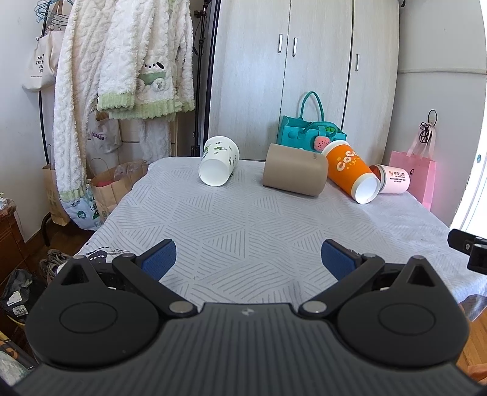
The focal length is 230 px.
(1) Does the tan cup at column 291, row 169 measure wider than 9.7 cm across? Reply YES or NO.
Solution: NO
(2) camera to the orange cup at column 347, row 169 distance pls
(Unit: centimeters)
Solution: It's about 40.2 cm away.
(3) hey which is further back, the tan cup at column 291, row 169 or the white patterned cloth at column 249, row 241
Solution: The tan cup sits farther back.
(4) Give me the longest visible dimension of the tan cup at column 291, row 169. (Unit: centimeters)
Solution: I'd guess 10.5 cm.
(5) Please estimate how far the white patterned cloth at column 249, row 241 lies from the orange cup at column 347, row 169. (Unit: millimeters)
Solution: The distance is about 256 mm.
